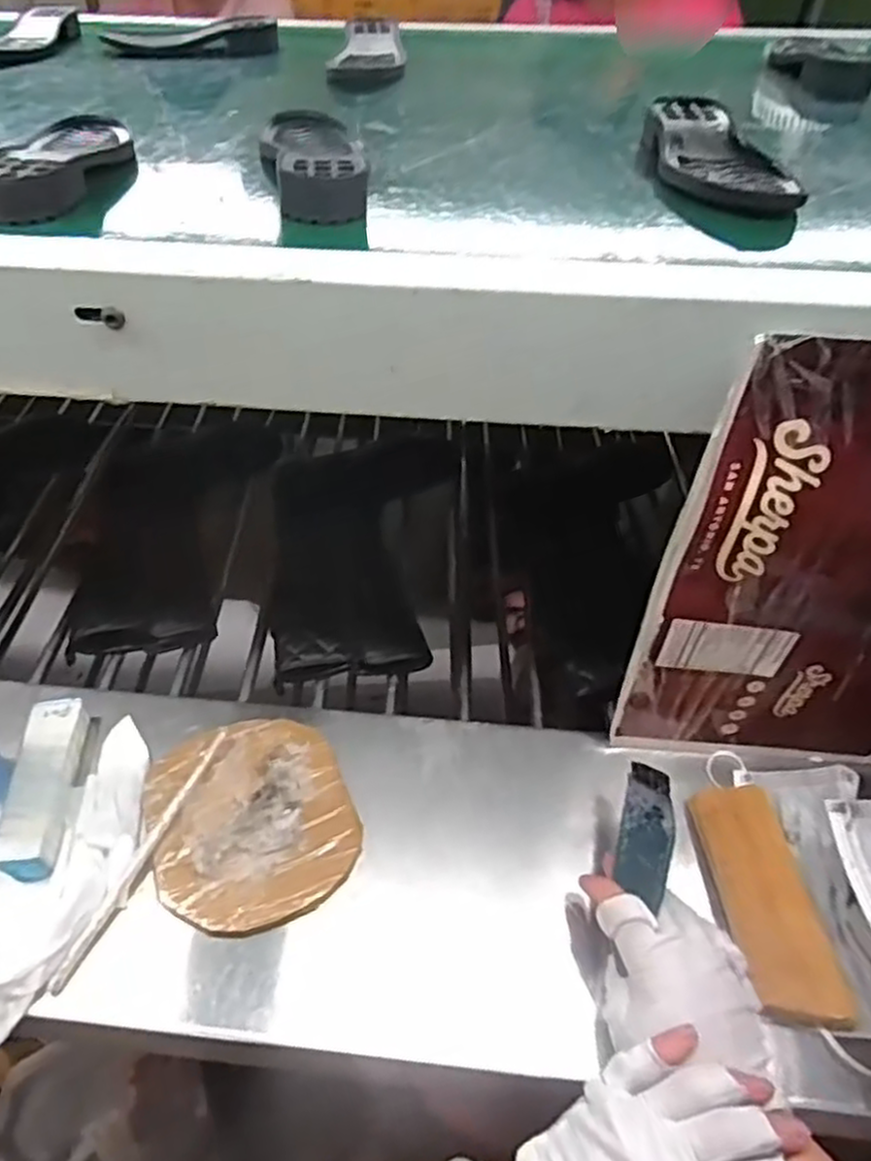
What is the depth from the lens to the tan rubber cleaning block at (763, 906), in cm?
48.7
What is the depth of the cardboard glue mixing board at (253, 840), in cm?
53.2
